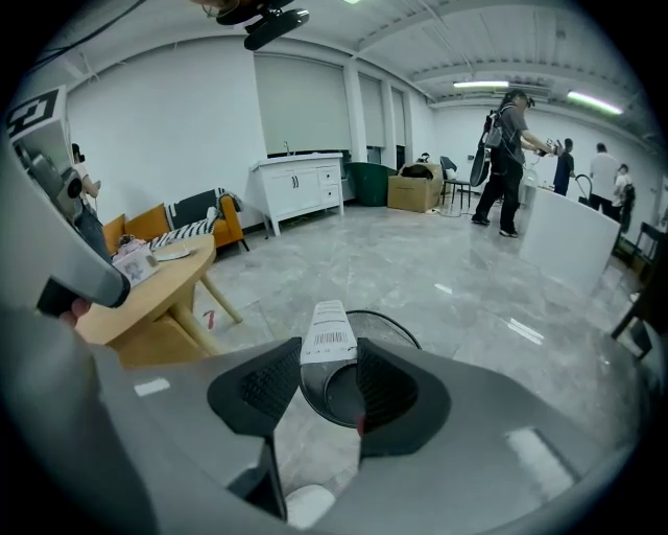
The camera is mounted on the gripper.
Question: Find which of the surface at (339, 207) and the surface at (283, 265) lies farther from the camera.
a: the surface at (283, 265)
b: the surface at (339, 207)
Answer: b

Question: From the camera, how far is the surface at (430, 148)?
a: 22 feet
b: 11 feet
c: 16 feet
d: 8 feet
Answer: b

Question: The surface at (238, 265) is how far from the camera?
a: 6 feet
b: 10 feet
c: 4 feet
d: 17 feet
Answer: c

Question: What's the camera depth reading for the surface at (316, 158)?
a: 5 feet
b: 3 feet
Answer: a

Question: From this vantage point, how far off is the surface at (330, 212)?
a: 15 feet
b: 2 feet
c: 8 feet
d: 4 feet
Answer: c

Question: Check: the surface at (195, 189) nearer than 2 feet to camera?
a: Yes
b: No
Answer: b

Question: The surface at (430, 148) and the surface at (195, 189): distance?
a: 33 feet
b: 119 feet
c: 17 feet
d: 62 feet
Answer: c

